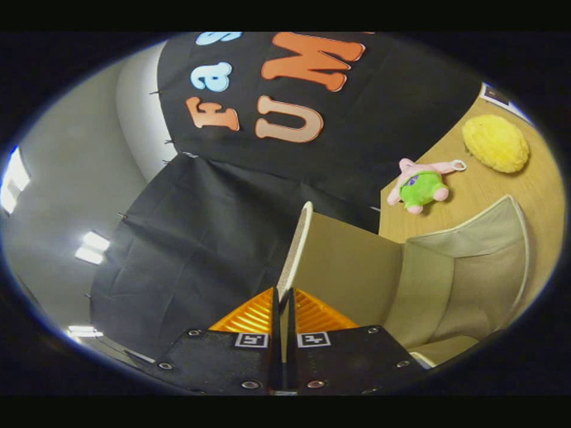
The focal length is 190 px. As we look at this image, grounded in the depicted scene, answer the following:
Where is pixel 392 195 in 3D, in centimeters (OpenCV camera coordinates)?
(31.7, -6.6, 51.3)

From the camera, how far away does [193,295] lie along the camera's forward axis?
2.301 feet

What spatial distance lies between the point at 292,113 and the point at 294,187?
1.563ft

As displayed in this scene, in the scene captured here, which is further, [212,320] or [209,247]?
[209,247]

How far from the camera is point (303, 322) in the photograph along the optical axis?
94 millimetres

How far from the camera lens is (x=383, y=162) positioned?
0.791 meters

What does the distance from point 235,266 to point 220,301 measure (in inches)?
7.51

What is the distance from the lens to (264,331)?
83 mm

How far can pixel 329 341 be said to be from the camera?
0.213ft

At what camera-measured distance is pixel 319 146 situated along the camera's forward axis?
85.1 centimetres

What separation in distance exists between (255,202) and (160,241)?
0.525 metres

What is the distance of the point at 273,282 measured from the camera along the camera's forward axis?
2.766ft

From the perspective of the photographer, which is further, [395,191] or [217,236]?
[217,236]

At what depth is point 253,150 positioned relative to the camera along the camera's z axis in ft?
3.206

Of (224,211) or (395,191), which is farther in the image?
(224,211)

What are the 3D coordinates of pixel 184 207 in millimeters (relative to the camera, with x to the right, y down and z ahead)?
(-498, -40, 875)

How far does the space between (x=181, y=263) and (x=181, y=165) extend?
63.0 cm
